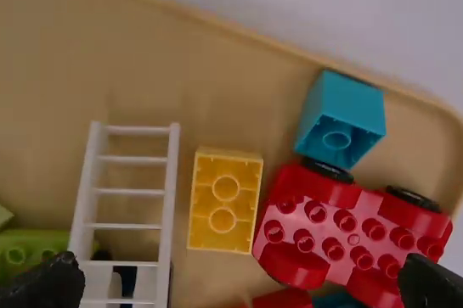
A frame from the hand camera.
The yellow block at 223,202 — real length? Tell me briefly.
50 millimetres.
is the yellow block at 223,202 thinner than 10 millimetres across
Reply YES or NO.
NO
